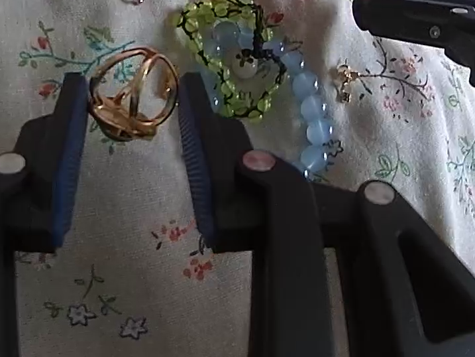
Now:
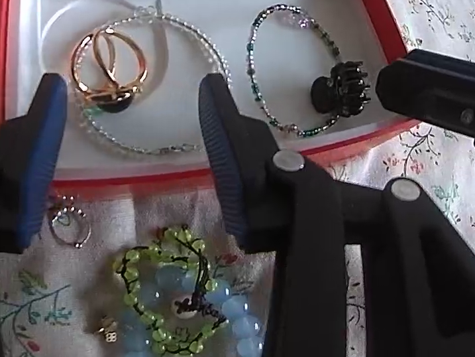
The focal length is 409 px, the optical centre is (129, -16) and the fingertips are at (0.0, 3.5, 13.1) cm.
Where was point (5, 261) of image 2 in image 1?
[70, 22]
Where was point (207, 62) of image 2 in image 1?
out of view
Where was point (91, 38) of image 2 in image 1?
out of view
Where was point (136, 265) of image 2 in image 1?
[195, 17]
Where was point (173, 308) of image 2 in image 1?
[235, 61]
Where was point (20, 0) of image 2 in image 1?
out of view
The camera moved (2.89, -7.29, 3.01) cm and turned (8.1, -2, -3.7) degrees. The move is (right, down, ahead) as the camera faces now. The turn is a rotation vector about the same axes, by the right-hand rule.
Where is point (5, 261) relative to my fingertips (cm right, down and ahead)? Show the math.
In image 1: (70, 22)
Lens distortion: too large to triangulate
Depth ≈ 12.8 cm
Right of the camera ≈ -4.9 cm
Down from the camera ≈ 10.9 cm
Offset = (right, down, depth) - fingertips = (-4.9, 10.9, 12.8) - (0.0, 3.5, 13.1) = (-4.9, 7.4, -0.3) cm
If I closed now, would that point be between the fingertips? no
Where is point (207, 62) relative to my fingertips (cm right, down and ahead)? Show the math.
In image 1: out of view, so can't triangulate
Depth ≈ 16.2 cm
Right of the camera = (x - centre x) * depth / focal length = (207 - 129) * 16.2 / 409 = 3.1 cm
Down from the camera = (y - centre y) * depth / focal length = (62 - (-16)) * 16.2 / 409 = 3.1 cm
Offset = (right, down, depth) - fingertips = (3.1, 3.1, 16.2) - (0.0, 3.5, 13.1) = (3.1, -0.4, 3.1) cm
If I closed now, would that point be between the fingertips? no
